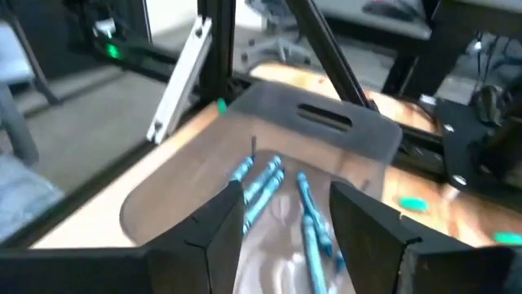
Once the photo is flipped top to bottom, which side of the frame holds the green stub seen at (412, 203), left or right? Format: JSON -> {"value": "right"}
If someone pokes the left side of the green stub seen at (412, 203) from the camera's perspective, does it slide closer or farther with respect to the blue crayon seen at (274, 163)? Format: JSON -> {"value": "farther"}
